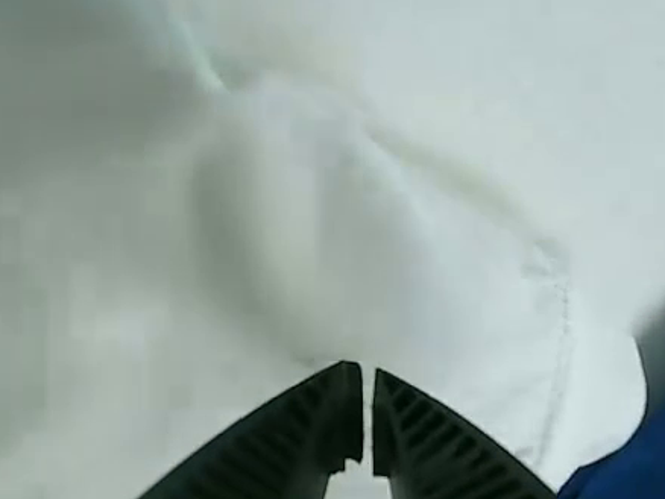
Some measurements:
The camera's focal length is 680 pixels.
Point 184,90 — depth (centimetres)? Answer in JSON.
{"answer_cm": 15.8}
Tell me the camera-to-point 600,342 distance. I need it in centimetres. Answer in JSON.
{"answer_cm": 17.6}
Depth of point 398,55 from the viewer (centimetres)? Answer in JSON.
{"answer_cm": 16.7}
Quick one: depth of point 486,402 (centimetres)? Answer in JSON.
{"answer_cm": 17.0}
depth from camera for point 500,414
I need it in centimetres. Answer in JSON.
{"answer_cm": 17.1}
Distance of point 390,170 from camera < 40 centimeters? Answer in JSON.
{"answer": true}
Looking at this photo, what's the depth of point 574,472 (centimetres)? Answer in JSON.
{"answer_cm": 17.1}
